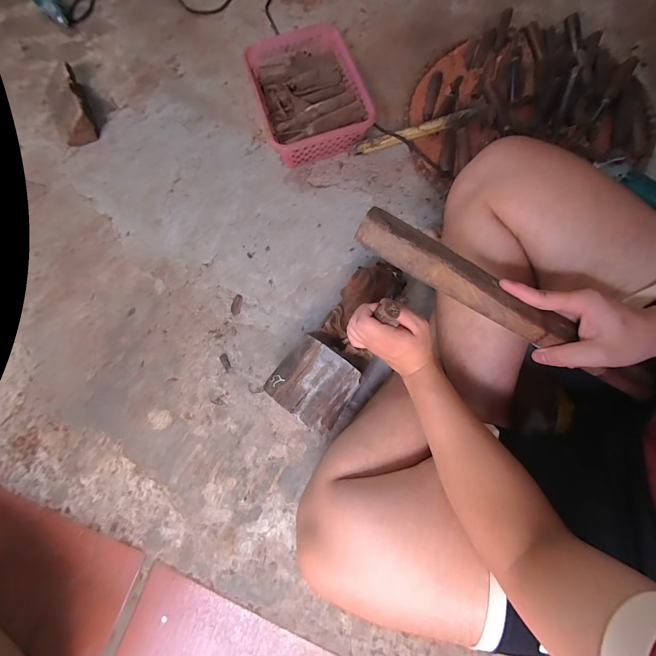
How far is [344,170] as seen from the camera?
26.69 inches

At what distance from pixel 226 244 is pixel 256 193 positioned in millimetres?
136

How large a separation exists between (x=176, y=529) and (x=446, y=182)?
864mm

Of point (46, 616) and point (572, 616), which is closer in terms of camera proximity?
point (572, 616)

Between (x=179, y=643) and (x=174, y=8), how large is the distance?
54.37 inches

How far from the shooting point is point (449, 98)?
666mm

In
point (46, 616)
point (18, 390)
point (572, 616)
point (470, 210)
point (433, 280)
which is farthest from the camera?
point (18, 390)

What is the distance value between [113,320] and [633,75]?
121.9 cm

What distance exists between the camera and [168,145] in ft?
2.277

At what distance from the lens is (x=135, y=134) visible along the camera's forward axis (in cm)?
70.9

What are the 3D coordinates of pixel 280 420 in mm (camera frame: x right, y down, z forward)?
(-90, 176, 563)

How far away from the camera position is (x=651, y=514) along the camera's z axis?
32.0 cm

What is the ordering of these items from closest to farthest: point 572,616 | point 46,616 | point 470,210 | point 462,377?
point 572,616 → point 470,210 → point 462,377 → point 46,616

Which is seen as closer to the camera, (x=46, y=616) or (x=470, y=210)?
(x=470, y=210)

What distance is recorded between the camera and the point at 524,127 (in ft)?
2.083

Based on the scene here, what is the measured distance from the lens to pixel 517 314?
0.309 meters

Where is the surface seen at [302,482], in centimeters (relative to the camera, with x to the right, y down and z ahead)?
(-4.6, 27.7, 53.4)

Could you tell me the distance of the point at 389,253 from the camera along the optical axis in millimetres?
317

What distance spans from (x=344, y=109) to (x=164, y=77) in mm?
472

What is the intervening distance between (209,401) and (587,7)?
1.230 meters

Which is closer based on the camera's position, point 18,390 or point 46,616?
point 46,616

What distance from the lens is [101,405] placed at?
0.585 meters

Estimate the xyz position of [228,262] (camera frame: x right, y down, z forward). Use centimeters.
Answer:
(-21.2, -14.0, 63.4)
